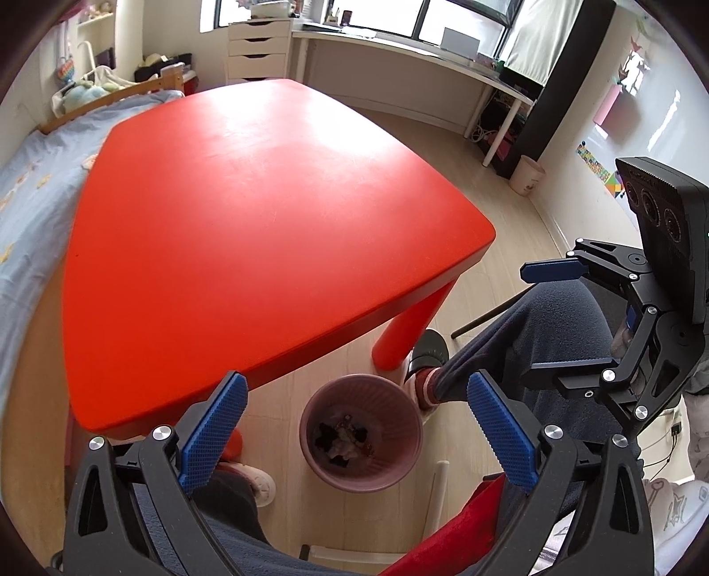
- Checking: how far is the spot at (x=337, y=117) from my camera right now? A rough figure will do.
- 428 mm
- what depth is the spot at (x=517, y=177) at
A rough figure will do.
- 1415 mm
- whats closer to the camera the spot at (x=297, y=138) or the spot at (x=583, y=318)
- the spot at (x=583, y=318)
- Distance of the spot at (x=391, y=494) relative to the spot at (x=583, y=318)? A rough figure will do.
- 564 mm
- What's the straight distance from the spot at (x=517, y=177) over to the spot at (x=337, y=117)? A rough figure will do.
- 1521 mm
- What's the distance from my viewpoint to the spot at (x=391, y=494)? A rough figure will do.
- 528 mm
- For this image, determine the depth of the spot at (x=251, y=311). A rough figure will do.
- 201 mm
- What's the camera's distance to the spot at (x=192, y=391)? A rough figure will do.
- 159 mm
